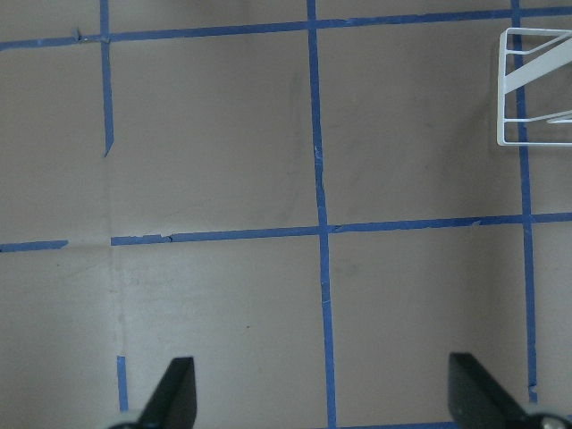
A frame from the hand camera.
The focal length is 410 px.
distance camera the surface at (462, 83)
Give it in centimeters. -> Close to 47.7cm.
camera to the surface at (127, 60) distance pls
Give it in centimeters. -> It's 48.1cm away.
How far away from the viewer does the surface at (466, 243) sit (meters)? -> 0.480m or so.
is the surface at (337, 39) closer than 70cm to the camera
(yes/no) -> Yes.
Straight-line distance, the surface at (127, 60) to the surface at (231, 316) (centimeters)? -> They're about 32.4cm apart.
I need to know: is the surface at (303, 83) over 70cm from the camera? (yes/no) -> No.
